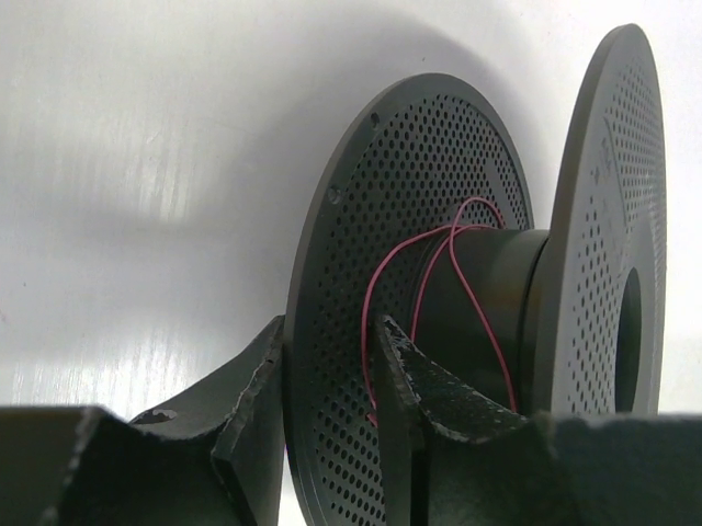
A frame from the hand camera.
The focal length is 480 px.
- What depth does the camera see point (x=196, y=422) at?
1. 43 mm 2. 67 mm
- 2
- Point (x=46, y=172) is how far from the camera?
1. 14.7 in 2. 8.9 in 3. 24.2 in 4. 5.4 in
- 4
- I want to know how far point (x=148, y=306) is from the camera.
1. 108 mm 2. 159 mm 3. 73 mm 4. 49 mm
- 2
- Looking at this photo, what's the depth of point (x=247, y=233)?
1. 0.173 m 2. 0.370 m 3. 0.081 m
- 1
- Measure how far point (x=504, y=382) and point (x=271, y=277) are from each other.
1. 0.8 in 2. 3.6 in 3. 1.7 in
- 2
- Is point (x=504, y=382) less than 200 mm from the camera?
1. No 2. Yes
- 2
